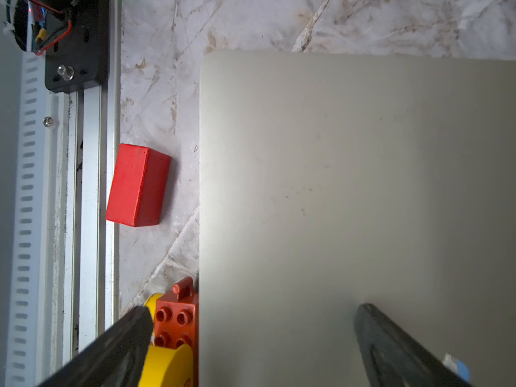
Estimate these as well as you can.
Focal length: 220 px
Prompt: The red block, left of the hand or right of it?
[1] left
[2] right
Response: 1

Prompt: Should the end effector go left or right so it's aligned with the laptop lid?
[1] left
[2] right
Response: 2

Prompt: What's the hand-relative offset to the yellow toy car?
[1] left by 5.6 centimeters, then up by 6.1 centimeters, then forward by 2.9 centimeters
[2] left by 5.6 centimeters, then down by 6.1 centimeters, then forward by 2.9 centimeters
[3] right by 5.6 centimeters, then down by 6.1 centimeters, then forward by 2.9 centimeters
[4] right by 5.6 centimeters, then up by 6.1 centimeters, then forward by 2.9 centimeters
Response: 2

